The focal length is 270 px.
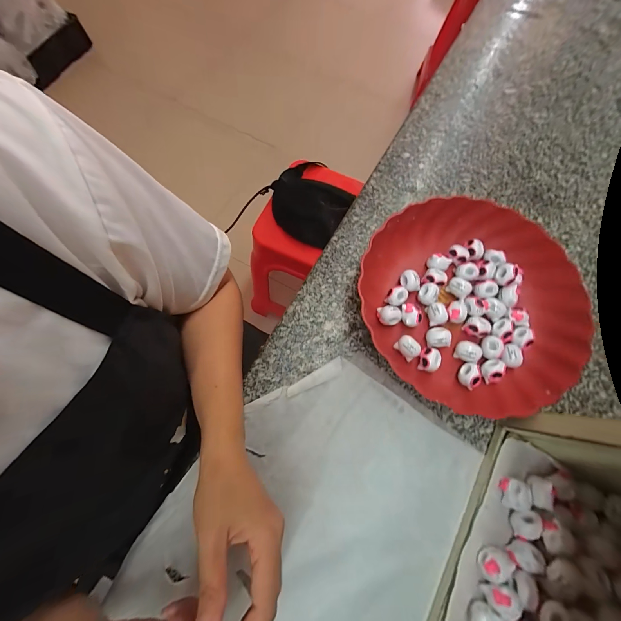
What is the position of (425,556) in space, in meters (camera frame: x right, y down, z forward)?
(0.105, 0.226, 0.246)

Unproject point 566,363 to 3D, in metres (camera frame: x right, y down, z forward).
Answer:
(0.263, 0.055, 0.276)

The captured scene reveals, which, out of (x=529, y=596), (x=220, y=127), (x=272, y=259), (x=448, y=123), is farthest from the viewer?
(x=220, y=127)

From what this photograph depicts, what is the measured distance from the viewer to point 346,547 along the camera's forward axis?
0.830 feet

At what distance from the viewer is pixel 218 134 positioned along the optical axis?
1645mm

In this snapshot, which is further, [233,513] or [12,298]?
[233,513]

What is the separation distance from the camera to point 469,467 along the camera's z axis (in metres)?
0.269

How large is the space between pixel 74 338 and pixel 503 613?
374 mm

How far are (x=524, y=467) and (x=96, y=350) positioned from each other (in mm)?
377

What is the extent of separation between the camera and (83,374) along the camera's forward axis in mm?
165

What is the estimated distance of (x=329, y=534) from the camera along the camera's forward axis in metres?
0.255

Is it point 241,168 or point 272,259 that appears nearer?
point 272,259

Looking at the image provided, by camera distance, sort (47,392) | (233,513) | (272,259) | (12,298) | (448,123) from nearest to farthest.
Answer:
(12,298), (47,392), (233,513), (448,123), (272,259)

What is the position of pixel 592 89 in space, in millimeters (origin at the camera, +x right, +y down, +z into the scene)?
(484, -379, 460)

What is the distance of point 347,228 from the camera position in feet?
1.177

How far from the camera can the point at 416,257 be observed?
0.340 meters

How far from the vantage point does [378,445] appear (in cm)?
27.5

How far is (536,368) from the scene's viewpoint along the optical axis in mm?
290

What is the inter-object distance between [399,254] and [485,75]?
0.404 metres

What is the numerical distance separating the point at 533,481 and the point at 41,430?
0.390 metres

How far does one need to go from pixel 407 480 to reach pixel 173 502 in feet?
0.748

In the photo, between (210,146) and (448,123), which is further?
(210,146)

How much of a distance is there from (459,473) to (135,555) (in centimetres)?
31.6
